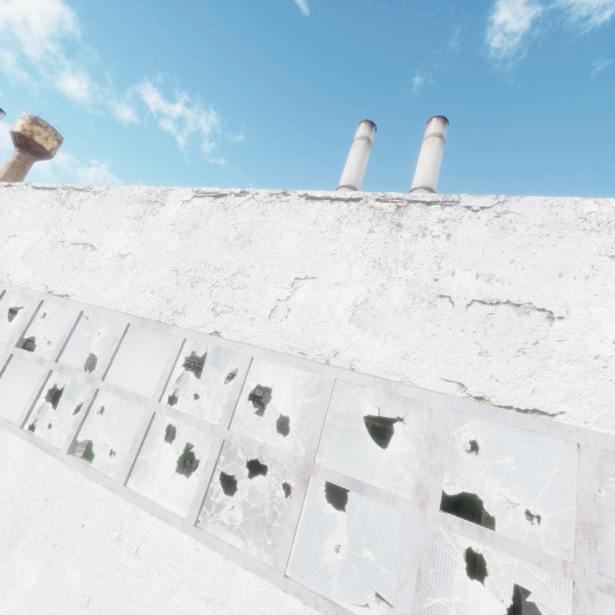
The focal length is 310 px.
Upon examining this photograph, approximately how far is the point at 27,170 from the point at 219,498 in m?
84.1

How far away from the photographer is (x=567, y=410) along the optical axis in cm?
316

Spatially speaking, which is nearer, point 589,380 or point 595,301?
point 589,380

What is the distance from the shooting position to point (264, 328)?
4.57 m

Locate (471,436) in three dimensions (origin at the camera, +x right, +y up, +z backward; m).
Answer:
(9.89, -7.80, -18.56)

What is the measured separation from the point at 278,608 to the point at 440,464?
2.33 m

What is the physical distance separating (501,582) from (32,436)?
12049 mm

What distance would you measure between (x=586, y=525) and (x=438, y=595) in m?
10.2

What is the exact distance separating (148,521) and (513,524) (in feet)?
33.4

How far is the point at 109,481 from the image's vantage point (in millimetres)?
4477

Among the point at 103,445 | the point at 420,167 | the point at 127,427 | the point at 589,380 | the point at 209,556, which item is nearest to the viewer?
the point at 589,380

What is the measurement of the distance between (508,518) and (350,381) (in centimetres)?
948

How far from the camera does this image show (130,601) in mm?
3771

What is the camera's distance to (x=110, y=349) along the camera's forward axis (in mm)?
5391

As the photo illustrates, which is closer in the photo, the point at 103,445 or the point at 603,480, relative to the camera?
the point at 103,445

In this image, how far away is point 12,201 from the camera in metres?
8.34

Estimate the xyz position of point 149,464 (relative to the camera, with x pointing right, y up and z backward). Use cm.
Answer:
(-593, -589, -1153)

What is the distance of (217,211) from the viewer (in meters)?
5.77

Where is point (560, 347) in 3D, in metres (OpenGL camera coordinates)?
(2.78, -0.44, -3.37)

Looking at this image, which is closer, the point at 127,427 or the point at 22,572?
the point at 22,572

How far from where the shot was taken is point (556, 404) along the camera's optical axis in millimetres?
3205

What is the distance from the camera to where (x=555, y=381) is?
328 centimetres

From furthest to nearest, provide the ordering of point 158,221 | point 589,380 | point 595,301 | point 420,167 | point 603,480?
1. point 420,167
2. point 603,480
3. point 158,221
4. point 595,301
5. point 589,380
